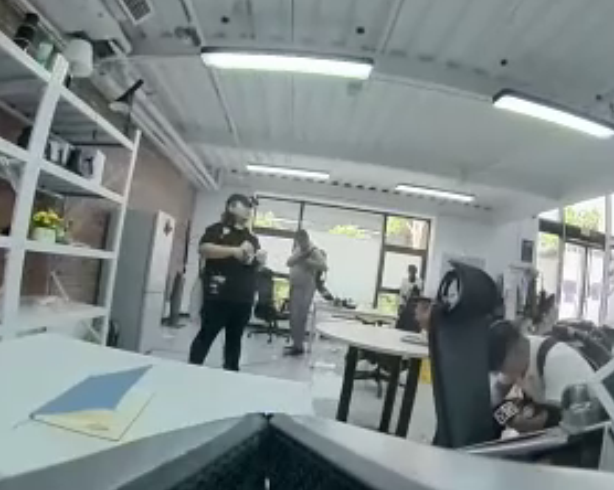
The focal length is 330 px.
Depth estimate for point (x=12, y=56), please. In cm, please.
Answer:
101.9 cm
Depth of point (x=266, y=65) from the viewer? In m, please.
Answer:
2.196 m
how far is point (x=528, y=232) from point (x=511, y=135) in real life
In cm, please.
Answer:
273.5 cm
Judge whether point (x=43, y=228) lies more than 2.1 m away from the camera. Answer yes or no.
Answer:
No
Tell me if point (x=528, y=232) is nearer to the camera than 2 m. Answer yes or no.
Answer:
No
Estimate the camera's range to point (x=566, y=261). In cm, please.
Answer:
562.0 cm
